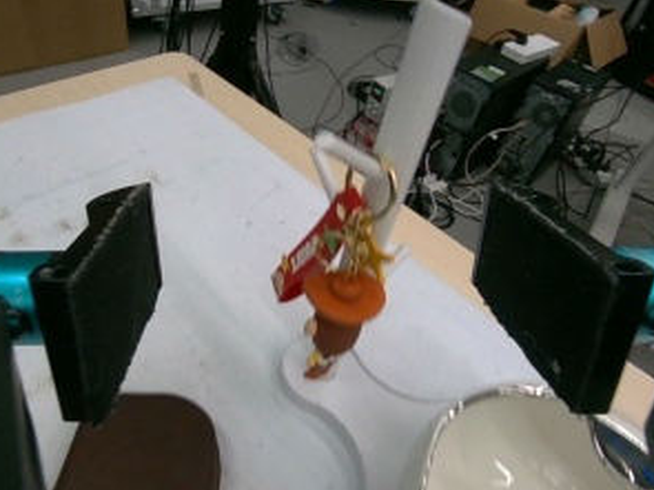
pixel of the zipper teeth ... Not in frame
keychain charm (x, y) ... (342, 276)
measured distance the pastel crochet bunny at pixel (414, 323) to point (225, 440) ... Not in frame
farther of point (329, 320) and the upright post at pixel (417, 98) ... Point (329, 320)
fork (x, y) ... No fork in view
